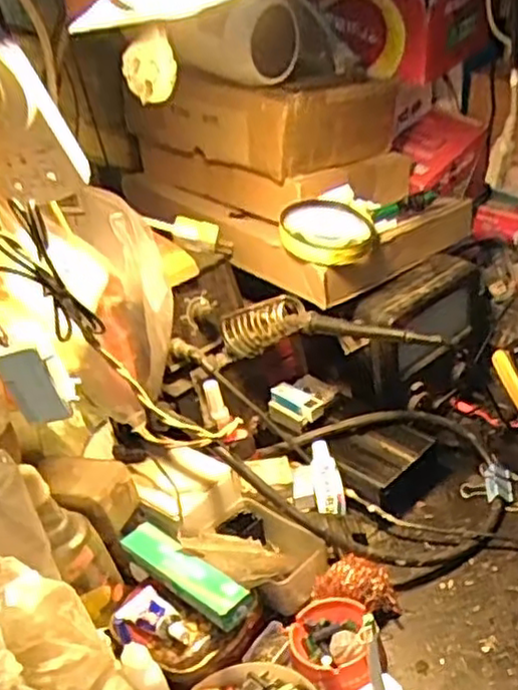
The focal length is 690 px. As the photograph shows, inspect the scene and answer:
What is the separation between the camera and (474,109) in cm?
97.1

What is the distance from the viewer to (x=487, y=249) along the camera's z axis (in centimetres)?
96.9

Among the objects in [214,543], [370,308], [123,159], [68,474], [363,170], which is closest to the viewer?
[214,543]

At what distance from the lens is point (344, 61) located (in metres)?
0.877

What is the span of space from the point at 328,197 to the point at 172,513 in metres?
0.376

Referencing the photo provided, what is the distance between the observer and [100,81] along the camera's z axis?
2.840 ft

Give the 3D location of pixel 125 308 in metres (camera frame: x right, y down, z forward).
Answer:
(-0.117, -0.022, 0.695)

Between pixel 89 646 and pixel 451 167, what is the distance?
71.8 cm

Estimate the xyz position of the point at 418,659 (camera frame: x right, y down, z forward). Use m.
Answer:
(0.146, 0.288, 0.575)

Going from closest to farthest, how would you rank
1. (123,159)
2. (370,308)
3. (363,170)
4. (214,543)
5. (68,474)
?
(214,543) < (68,474) < (370,308) < (363,170) < (123,159)

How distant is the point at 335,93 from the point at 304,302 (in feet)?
0.719

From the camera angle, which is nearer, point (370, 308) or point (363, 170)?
point (370, 308)

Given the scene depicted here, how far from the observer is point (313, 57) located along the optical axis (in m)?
0.907

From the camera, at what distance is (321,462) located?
72.6cm

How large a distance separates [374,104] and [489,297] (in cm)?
25.8

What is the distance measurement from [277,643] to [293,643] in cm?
3.6

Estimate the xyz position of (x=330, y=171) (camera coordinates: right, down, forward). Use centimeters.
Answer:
(8.7, -17.7, 84.9)

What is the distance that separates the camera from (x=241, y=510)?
710mm

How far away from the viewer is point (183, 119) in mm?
855

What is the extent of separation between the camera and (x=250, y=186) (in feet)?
2.763

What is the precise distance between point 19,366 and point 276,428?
0.366 m

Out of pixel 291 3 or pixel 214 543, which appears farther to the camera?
pixel 291 3
